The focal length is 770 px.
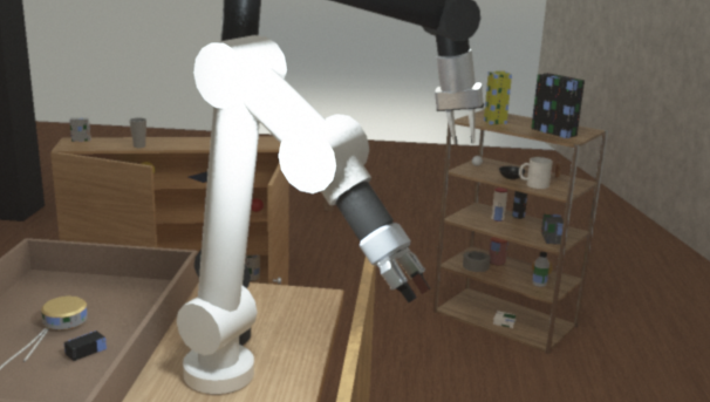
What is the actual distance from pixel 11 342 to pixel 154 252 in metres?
0.36

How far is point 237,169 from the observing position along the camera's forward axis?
117.3 centimetres

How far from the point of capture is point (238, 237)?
122.6cm

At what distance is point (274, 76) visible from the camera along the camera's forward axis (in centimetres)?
112.2

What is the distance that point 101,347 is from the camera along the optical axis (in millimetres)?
1408

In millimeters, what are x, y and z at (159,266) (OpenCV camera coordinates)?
(-433, 146, 1692)

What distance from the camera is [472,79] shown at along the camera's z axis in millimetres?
1530

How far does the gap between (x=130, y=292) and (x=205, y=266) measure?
46.6 cm

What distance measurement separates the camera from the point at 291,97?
111.6 cm

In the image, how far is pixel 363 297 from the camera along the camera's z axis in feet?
4.74

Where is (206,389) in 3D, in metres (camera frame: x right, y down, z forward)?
(-0.251, 0.320, 1.295)

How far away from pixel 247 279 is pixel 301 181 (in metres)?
0.37

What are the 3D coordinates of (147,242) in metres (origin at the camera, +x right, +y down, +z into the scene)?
(-0.784, 0.155, 2.873)

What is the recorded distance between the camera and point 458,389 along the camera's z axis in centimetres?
283.0

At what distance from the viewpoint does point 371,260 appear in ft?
3.56
